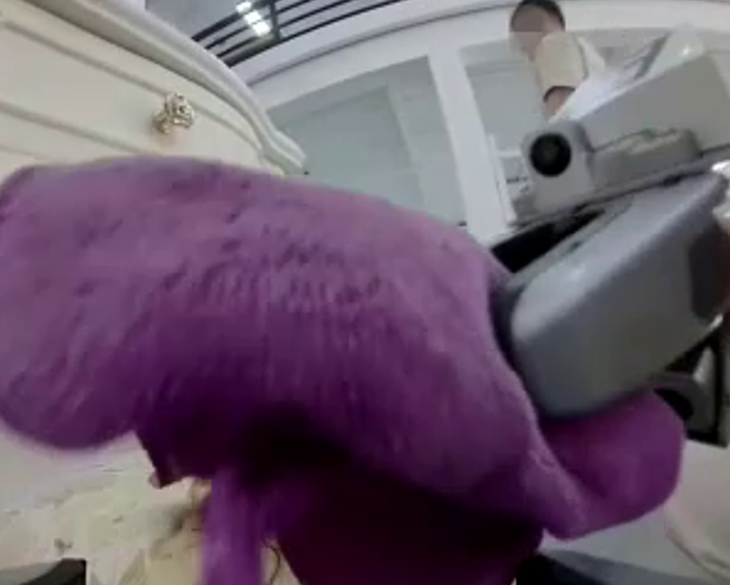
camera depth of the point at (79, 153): 0.19 m
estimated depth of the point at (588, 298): 0.07 m
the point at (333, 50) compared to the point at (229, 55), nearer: The point at (333, 50)
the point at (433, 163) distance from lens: 3.83 m
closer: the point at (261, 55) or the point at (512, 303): The point at (512, 303)
